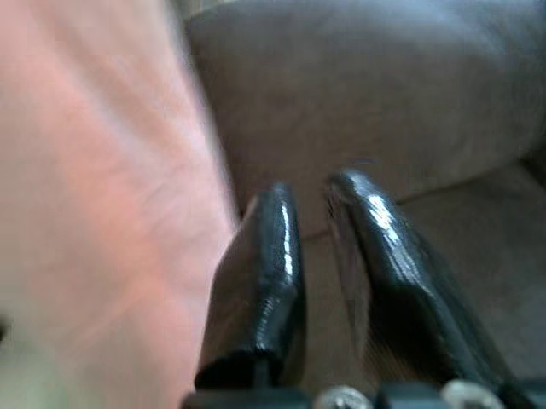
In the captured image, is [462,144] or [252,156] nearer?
[252,156]

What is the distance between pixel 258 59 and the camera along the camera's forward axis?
0.333 m

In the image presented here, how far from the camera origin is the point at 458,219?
457 millimetres

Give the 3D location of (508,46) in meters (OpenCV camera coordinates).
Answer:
(0.331, -0.211, 0.474)

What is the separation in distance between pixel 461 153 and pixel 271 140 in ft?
0.926

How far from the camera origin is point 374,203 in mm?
71

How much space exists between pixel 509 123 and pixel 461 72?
0.436ft

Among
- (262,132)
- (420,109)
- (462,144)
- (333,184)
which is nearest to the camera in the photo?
(333,184)

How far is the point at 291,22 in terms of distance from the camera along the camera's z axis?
1.172ft

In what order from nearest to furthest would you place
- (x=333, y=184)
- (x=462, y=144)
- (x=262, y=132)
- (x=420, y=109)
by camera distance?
(x=333, y=184)
(x=262, y=132)
(x=420, y=109)
(x=462, y=144)

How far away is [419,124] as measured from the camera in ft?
1.282

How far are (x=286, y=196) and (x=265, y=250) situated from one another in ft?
0.073

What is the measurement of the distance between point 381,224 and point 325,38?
1.114ft

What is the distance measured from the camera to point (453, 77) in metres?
0.415

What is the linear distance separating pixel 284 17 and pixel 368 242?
0.357 meters

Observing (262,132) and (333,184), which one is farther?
(262,132)

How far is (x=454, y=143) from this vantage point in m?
0.433

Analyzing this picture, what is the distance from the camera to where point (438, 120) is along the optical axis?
0.406 m

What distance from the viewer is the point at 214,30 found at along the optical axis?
34.9 cm

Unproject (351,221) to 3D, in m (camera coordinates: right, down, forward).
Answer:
(0.016, 0.005, 0.070)

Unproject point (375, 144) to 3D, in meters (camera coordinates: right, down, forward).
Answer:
(0.111, -0.057, 0.365)

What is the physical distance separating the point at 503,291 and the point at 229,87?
401 millimetres

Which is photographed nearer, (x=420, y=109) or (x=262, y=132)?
(x=262, y=132)
